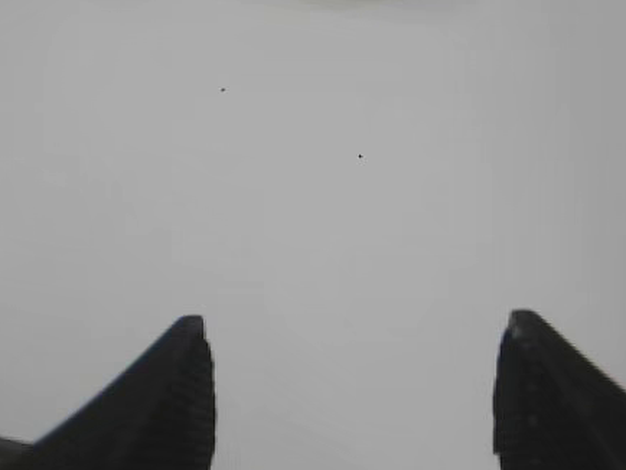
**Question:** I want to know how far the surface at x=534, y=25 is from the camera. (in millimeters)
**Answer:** 483 mm, roughly.

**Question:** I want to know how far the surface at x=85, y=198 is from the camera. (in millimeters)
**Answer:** 407 mm, roughly.

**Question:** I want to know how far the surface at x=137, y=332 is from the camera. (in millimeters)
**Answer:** 360 mm, roughly.

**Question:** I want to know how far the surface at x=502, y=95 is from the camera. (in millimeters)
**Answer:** 447 mm, roughly.

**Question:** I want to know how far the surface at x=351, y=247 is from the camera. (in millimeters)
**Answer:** 385 mm, roughly.

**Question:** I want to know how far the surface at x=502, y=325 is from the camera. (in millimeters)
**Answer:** 357 mm, roughly.

